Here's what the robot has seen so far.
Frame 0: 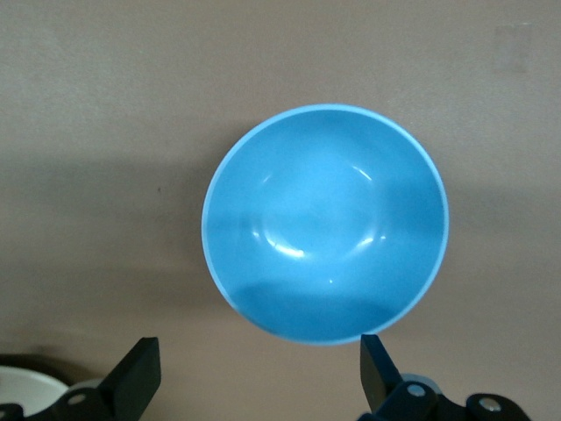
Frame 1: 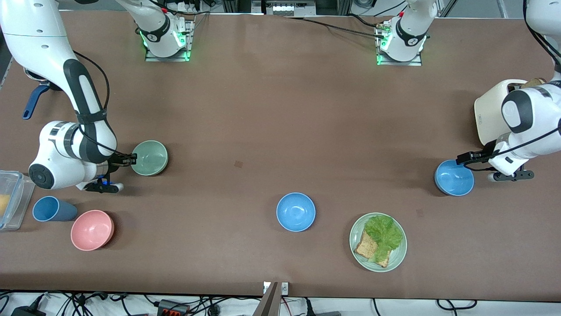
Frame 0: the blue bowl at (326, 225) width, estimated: 13 centimeters
